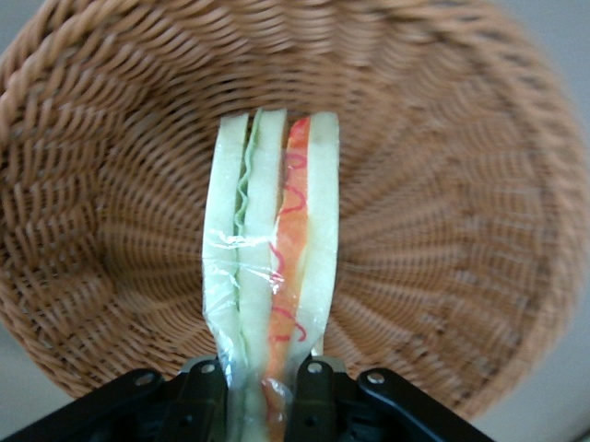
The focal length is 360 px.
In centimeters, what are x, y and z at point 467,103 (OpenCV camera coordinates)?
(7.4, -5.3, 15.5)

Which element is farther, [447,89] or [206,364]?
[447,89]

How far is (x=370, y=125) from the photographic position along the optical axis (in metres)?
0.18

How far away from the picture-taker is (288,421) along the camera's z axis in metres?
0.09

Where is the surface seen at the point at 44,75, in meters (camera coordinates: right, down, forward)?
(-0.098, -0.058, 0.137)

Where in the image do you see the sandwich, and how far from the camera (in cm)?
(272, 276), 12.9 cm

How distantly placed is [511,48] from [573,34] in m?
0.08

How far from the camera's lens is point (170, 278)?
22.2 centimetres

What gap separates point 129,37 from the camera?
141 mm

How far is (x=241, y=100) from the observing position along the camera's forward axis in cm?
18.0

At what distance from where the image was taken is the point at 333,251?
0.13 meters

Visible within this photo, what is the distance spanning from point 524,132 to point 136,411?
0.17 m

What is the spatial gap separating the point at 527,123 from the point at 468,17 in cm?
5.0

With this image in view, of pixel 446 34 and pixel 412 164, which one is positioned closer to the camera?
pixel 446 34

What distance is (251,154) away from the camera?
0.14m

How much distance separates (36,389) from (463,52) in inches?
14.49

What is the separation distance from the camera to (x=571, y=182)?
15.1 cm

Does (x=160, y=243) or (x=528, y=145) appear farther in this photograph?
(x=160, y=243)
